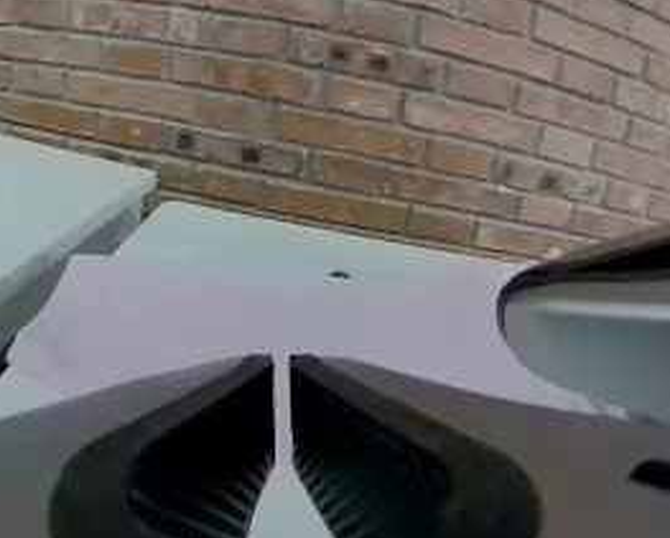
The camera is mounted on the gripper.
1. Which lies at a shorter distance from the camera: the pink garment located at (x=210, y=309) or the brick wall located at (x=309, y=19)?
the pink garment
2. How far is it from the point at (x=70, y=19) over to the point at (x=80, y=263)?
44.9 cm
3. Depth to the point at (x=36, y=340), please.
19.4 cm
